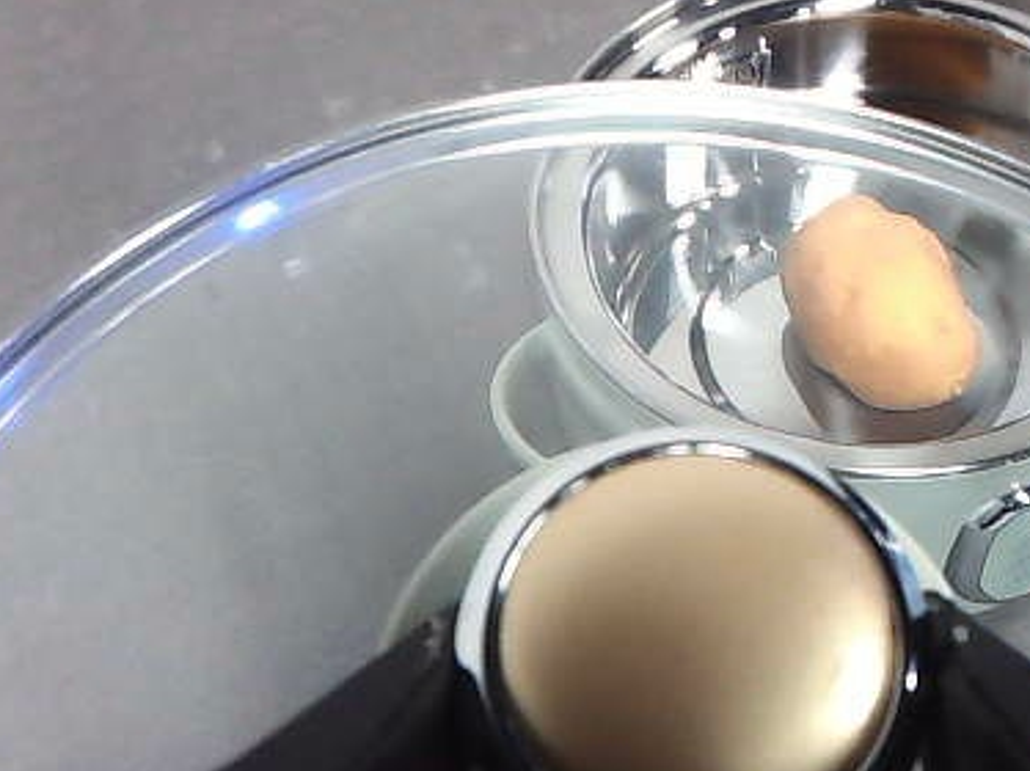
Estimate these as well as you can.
Seen from the camera, the potato lies at a depth of 45 centimeters.
Width-wise, the potato comes in at 6 centimeters.
